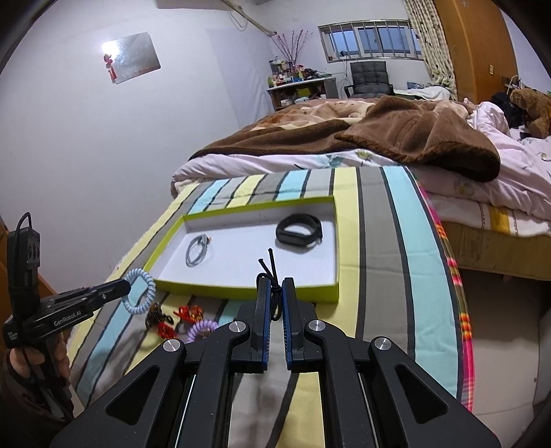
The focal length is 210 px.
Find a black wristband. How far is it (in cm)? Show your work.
Position in the image: (293, 238)
Endpoints: (276, 230), (321, 230)
Size in the image = 321 - 276 = 45 px
True size ≈ 6.1 cm
Depth = focal length × true size / size in the image = 210 × 6.1 / 45 = 28.5 cm
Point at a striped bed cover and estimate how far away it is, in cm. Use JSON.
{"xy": [400, 289], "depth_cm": 18.6}
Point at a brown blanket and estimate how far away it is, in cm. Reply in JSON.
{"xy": [406, 131], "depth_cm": 47.8}
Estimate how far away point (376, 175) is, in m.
0.36
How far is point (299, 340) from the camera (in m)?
0.07
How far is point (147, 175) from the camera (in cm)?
122.3
